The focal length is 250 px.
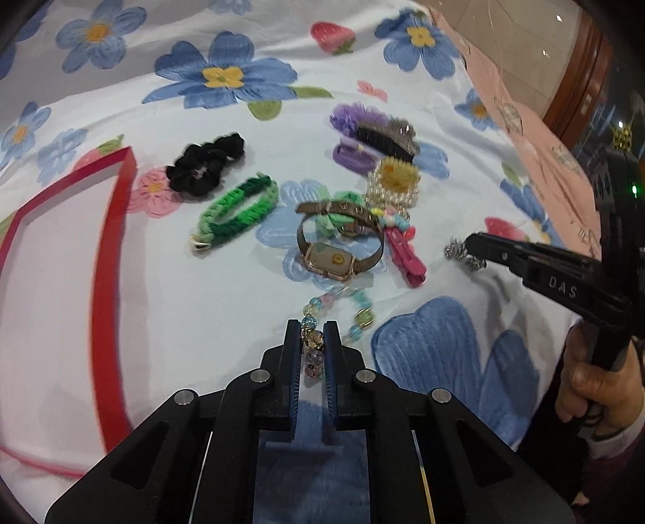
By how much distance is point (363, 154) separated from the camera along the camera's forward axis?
9.71 inches

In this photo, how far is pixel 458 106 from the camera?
444 millimetres

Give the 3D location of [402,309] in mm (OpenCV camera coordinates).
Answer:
(64, 31, 165)

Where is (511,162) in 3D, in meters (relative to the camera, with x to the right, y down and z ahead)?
(0.473, -0.242, 0.406)

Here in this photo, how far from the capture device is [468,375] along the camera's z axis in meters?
0.131

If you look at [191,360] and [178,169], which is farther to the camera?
[178,169]

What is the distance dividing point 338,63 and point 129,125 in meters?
0.457

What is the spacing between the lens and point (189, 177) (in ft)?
0.619

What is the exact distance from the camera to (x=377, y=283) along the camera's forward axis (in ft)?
0.582

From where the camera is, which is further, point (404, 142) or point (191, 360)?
point (404, 142)

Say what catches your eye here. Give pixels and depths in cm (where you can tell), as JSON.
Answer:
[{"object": "floral bedsheet", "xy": [226, 306], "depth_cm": 15.1}, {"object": "red-rimmed tray", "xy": [108, 258], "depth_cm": 13.1}, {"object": "watch", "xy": [331, 258], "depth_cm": 18.2}, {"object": "pink hair clip", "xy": [403, 253], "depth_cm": 18.8}, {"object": "beaded bracelet", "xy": [336, 308]}, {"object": "green hair tie", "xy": [328, 224]}]

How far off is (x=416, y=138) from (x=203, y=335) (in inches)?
16.01

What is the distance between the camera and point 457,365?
0.430ft

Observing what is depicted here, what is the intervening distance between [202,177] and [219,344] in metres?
0.142

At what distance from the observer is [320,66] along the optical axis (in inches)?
16.41

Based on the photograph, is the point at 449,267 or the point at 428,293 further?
the point at 449,267

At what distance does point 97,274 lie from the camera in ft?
0.364

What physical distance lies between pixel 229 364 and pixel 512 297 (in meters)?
0.249
